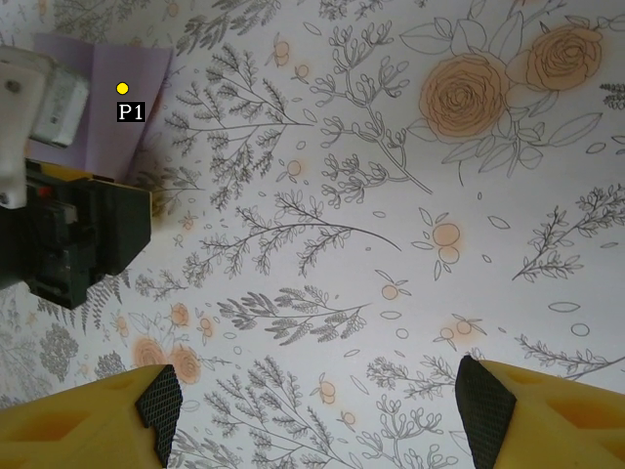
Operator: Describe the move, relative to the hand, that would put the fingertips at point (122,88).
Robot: Left by 14.9 centimeters, up by 5.0 centimeters, forward by 24.4 centimeters
